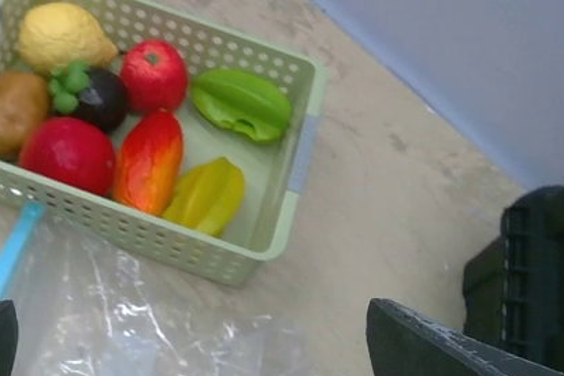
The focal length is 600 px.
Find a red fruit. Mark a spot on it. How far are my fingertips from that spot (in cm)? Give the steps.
Where the fingertips would meet: at (190, 307), depth ≈ 14.6 cm
Red fruit: at (70, 153), depth ≈ 45.4 cm
Forward = object depth - fingertip depth = 45.4 - 14.6 = 30.8 cm
Right of the fingertips ≈ -9.6 cm
Down from the fingertips ≈ -4.1 cm
Total distance = √(forward² + right² + down²) = √(30.8² + (-9.6)² + (-4.1)²) = 32.5 cm
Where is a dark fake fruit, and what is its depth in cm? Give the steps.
Location: (85, 88)
Opposite edges: (52, 78), (128, 109)
Apparent span = √((128 - 52)² + (109 - 78)²) = 82 px
Real span ≈ 6.9 cm
Distance = focal length · real span / apparent span = 600 · 6.9 / 82 = 50.5 cm
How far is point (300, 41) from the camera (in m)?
0.67
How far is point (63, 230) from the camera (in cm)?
48.0
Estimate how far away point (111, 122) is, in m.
0.51
